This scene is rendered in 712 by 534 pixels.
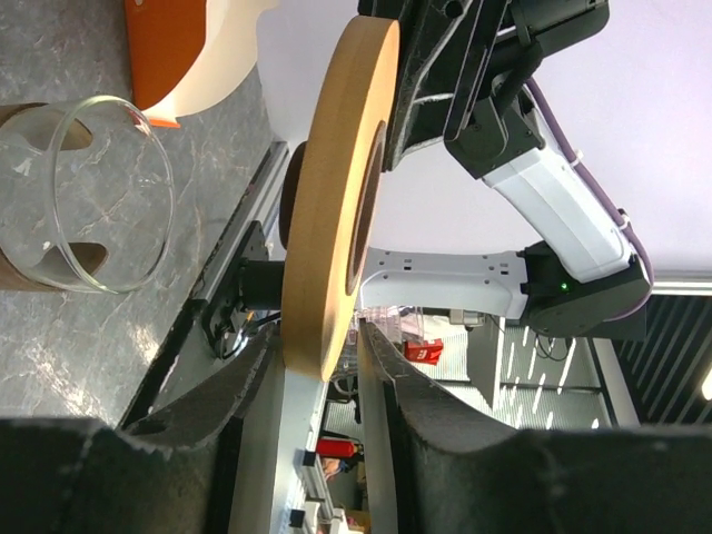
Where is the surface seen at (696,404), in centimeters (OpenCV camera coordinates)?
(234.0, 94.7, 342.6)

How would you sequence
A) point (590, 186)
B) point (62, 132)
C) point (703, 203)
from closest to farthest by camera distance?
point (62, 132) < point (590, 186) < point (703, 203)

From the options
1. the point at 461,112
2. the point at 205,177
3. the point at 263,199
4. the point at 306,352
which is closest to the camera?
the point at 306,352

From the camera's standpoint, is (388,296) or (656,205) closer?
(388,296)

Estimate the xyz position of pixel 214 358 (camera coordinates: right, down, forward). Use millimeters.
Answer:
(-162, 105, 538)

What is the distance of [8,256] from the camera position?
153 mm

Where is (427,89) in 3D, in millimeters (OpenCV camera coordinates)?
(36, -91, 248)

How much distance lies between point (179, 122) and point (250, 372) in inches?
17.05

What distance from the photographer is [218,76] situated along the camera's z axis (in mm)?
386

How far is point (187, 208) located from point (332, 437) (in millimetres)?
4113

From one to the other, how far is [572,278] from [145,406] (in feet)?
1.407

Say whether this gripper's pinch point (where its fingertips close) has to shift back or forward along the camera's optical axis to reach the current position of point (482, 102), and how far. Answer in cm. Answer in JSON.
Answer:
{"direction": "forward", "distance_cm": 18.2}

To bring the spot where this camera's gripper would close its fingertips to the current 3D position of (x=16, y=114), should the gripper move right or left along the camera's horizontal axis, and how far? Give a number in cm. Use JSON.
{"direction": "left", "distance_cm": 10.6}

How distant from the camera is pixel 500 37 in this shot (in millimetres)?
341

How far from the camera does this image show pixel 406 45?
0.218 meters

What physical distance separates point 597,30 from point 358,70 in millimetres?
266

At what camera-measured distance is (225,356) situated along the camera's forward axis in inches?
21.31

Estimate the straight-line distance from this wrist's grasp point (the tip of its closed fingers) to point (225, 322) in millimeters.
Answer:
422

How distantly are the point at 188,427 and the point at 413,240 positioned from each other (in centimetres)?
86.8

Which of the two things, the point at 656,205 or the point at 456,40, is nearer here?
the point at 456,40

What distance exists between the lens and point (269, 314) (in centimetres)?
63.5

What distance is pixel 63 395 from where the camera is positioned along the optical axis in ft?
1.032

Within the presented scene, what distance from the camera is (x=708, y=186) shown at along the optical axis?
0.788 metres

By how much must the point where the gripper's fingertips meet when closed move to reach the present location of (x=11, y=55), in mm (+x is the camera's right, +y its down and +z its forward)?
(-193, -145, 122)

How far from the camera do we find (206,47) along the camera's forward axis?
0.349 meters

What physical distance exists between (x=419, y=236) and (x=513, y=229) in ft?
0.544

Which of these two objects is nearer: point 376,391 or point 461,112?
point 376,391
